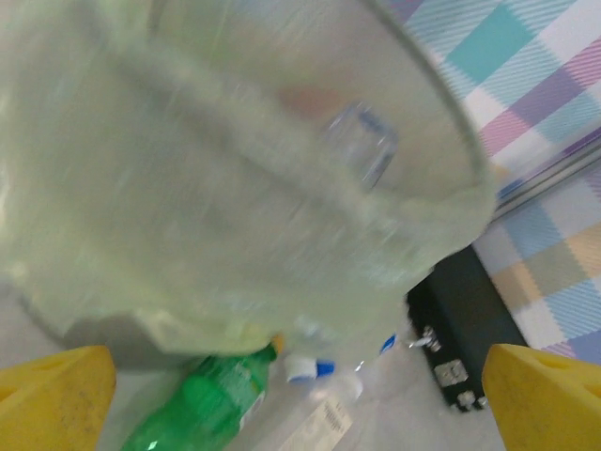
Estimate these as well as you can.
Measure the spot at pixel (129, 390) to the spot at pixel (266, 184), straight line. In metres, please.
0.277
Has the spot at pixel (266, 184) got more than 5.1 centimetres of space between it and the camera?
Yes.
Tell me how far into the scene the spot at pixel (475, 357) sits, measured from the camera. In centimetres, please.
49.1
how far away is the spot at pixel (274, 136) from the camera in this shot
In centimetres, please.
9.0
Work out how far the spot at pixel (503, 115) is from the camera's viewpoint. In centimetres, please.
60.5
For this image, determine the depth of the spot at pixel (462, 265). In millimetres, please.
614
